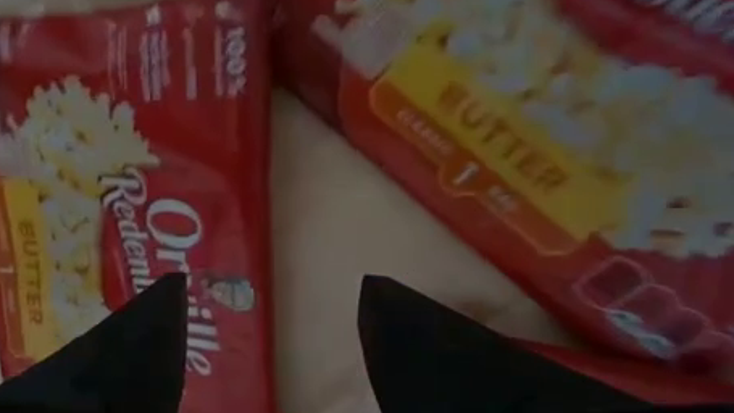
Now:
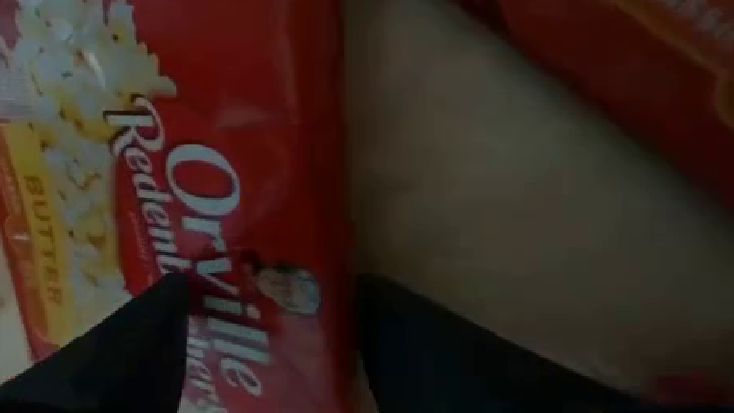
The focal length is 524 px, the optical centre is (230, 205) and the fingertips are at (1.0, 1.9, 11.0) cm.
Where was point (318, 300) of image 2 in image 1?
[252, 301]
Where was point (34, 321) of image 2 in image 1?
[10, 340]
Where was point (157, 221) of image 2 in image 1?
[135, 254]
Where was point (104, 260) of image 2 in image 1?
[86, 285]
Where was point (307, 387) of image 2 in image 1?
[244, 364]
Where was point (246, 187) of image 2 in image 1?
[206, 228]
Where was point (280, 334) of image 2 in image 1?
[226, 327]
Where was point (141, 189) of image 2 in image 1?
[124, 231]
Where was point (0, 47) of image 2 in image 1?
[9, 124]
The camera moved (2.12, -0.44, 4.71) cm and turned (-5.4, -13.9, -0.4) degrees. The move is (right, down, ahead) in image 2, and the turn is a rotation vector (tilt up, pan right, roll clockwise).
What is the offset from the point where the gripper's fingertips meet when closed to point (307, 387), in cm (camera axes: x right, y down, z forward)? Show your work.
Match in image 1: (244, 364)
Lens distortion: small
Without the rotation = (244, 364) rotated by (5.4, 13.9, 0.4) degrees = (372, 316)
Parallax in y = 316 - 387 = -71 px
Pixels from centre = 316 - 205 = 111 px
Depth = (focal length * move down - pixels from centre * move ahead) / parallax = (524 * (-0.44) - 111 * 4.71) / (-71) = (-230.56 - 522.81) / (-71) = -753.37 / (-71) = 10.6 cm
Right of the camera = (x - centre x) * depth / focal length = (307 - 230) * 10.6 / 524 = 1.6 cm
Down from the camera = (y - centre y) * depth / focal length = (387 - 205) * 10.6 / 524 = 3.7 cm
Offset = (right, down, depth) - fingertips = (1.6, 3.7, 10.6) - (1.0, 1.9, 11.0) = (0.6, 1.8, -0.4) cm
Would closing now pinch that exact spot? maybe
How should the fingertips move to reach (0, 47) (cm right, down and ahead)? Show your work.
Match in image 1: (9, 124)
Lens distortion: small
Without the rotation = (9, 124) rotated by (5.4, 13.9, 0.4) degrees = (145, 79)
Parallax in x = 145 - 0 = 145 px
Pixels from centre = 145 - 230 = -85 px
Depth = (focal length * move right - pixels from centre * move ahead) / parallax = (524 * 2.12 - (-85) * 4.71) / 145 = (1110.88 - (-400.35)) / 145 = 1511.23 / 145 = 10.4 cm
Right of the camera = (x - centre x) * depth / focal length = (0 - 230) * 10.4 / 524 = -4.6 cm
Down from the camera = (y - centre y) * depth / focal length = (47 - 205) * 10.4 / 524 = -3.1 cm
Offset = (right, down, depth) - fingertips = (-4.6, -3.1, 10.4) - (1.0, 1.9, 11.0) = (-5.6, -5.0, -0.6) cm
Would closing now pinch that exact spot? no
